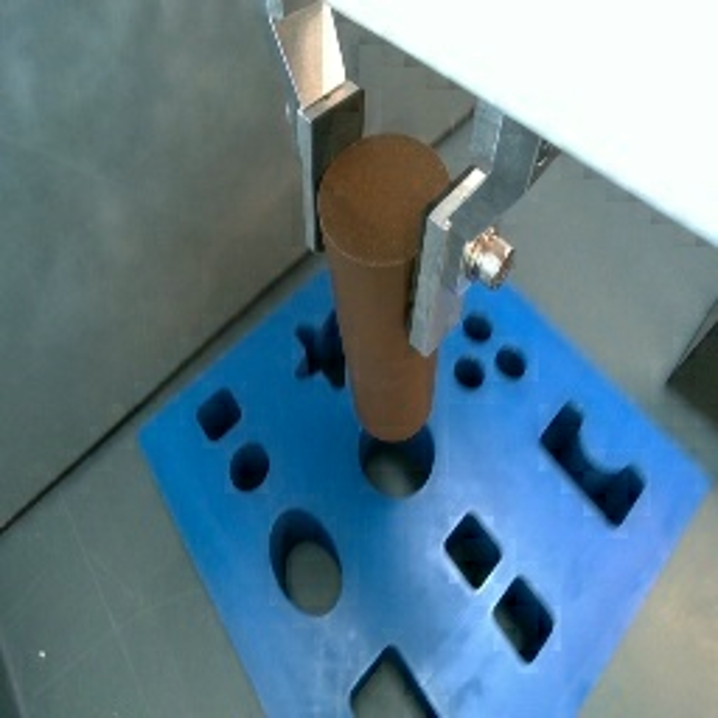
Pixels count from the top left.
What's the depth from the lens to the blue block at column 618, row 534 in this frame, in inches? It's about 8.9 inches away.
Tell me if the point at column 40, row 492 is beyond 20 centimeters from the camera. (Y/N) Y
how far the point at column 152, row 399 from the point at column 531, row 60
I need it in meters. Just about 0.318 meters.
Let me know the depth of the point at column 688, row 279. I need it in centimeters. About 35.7 centimeters.
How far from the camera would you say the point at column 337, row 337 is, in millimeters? About 310 millimeters.
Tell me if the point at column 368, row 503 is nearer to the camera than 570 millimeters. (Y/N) Y
